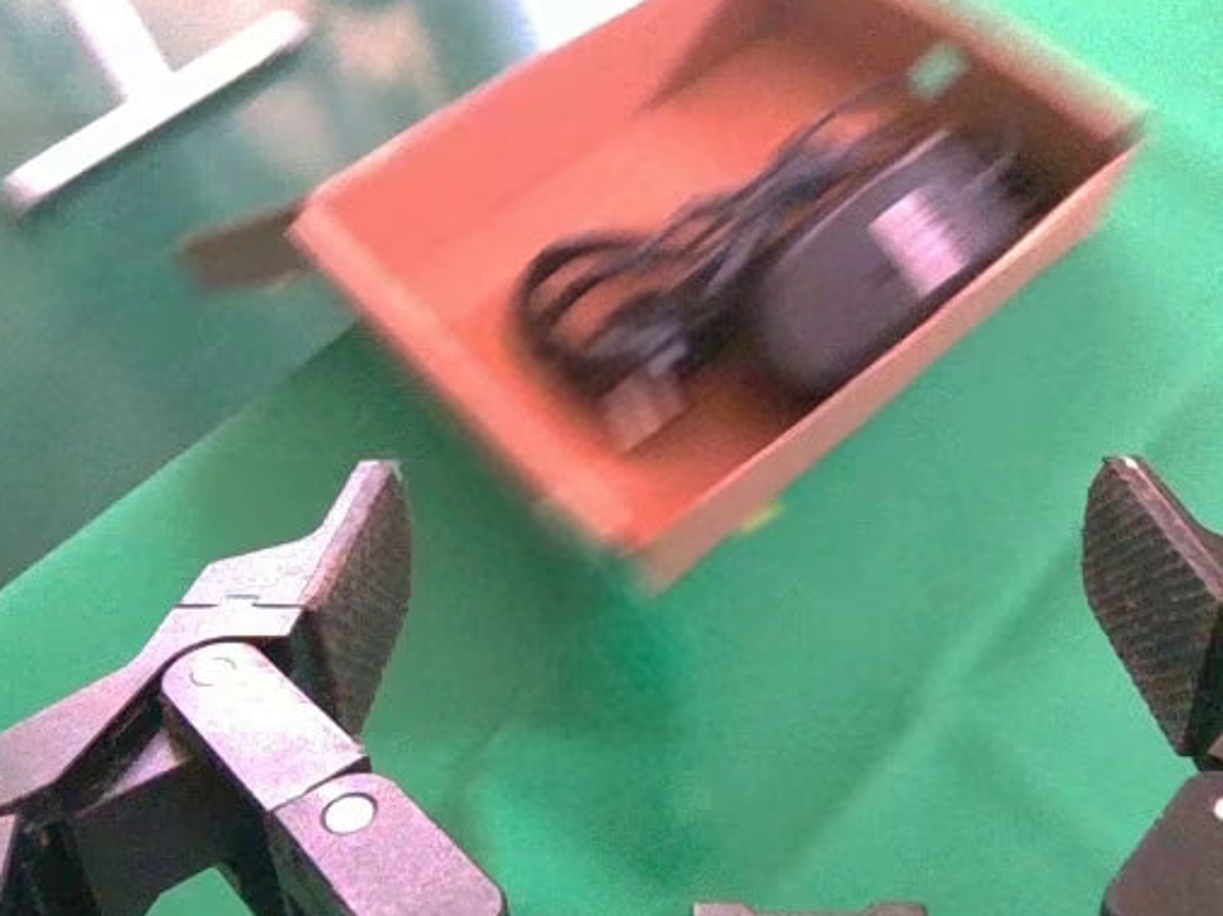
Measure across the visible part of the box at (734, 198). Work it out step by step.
Physical size ≈ 17.7 cm
Endpoints: (592, 30), (897, 390)
Size in the image = sqrt((897 - 592)^2 + (390 - 30)^2) = 472 px
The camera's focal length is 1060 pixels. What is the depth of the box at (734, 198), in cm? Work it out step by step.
Distance = focal length * physical size / size in the image = 1060 * 17.7 / 472 = 39.8 cm
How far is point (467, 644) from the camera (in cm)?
34.0
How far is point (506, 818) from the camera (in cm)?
31.2
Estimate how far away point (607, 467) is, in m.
0.365
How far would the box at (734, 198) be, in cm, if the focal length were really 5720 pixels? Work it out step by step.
Distance = focal length * physical size / size in the image = 5720 * 17.7 / 472 = 214.5 cm
